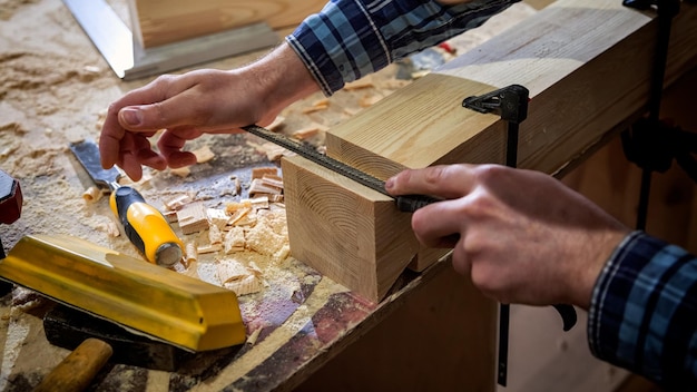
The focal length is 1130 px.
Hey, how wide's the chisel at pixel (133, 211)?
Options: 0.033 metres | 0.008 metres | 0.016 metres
0.033 metres
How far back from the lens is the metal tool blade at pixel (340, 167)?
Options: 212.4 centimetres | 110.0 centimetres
110.0 centimetres
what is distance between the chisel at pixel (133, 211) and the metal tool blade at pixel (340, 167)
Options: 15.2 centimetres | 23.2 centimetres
23.2 centimetres
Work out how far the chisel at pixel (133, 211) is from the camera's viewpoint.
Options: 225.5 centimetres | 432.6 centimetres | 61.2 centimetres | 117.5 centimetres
117.5 centimetres
